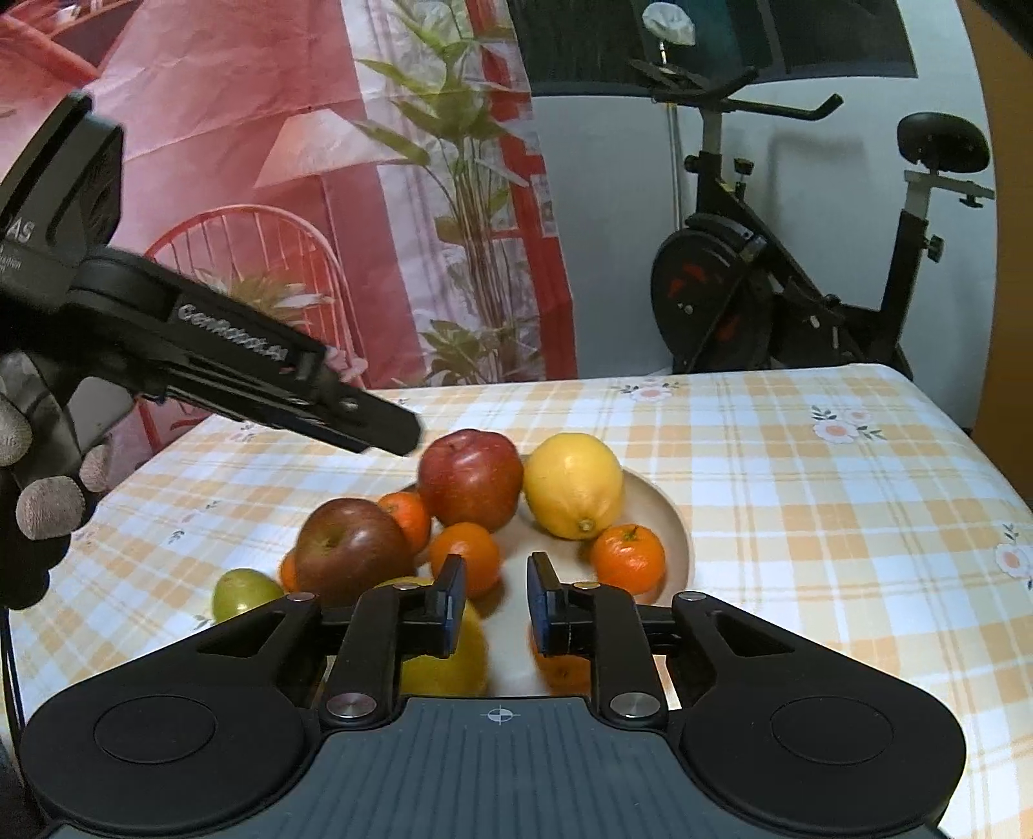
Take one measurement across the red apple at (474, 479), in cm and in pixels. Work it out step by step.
Physical size ≈ 5.9 cm
Endpoints: (417, 472), (522, 486)
Size in the image = √((522 − 417)² + (486 − 472)²) = 106 px
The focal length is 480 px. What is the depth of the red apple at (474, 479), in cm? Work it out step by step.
Depth = focal length × physical size ÷ size in the image = 480 × 5.9 ÷ 106 = 26.7 cm
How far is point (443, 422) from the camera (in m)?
0.449
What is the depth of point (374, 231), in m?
0.776
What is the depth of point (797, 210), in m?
1.038
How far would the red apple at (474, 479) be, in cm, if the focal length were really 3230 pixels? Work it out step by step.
Depth = focal length × physical size ÷ size in the image = 3230 × 5.9 ÷ 106 = 179.8 cm
